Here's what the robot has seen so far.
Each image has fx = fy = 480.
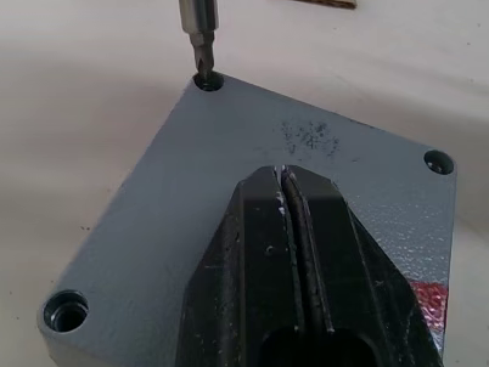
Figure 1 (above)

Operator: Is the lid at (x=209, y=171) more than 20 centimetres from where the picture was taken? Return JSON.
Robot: {"result": false}
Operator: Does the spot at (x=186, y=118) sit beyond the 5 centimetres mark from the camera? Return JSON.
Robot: {"result": true}
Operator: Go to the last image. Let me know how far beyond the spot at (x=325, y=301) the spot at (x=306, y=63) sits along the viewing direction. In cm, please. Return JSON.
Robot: {"result_cm": 15.5}
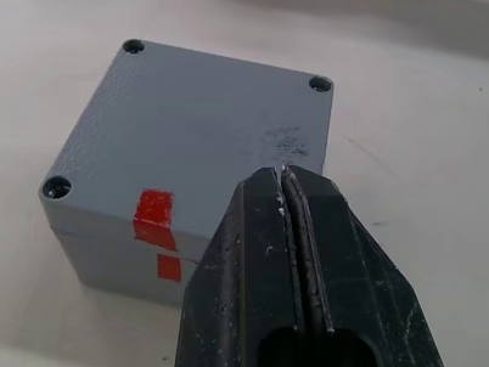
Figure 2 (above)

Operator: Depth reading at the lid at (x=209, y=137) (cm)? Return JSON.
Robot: {"result_cm": 14.1}
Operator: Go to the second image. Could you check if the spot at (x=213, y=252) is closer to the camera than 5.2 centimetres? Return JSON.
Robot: {"result": false}
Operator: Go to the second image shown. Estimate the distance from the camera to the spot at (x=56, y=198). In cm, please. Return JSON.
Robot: {"result_cm": 12.9}
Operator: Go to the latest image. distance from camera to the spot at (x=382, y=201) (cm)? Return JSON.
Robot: {"result_cm": 20.1}
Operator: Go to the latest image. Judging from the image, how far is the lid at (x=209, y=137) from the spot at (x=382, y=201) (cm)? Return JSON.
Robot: {"result_cm": 9.3}
